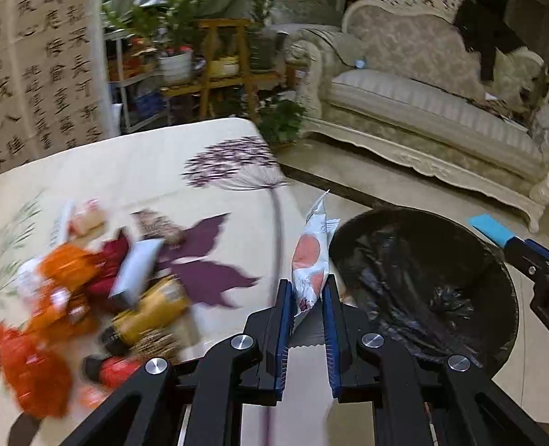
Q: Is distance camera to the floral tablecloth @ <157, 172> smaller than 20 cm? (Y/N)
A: N
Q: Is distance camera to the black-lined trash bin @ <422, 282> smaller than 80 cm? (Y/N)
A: Y
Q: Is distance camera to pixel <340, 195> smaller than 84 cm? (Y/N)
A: N
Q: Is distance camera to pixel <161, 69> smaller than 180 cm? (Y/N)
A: Y
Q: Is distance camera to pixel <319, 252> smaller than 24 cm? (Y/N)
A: Y
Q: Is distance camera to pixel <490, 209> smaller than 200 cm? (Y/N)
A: Y
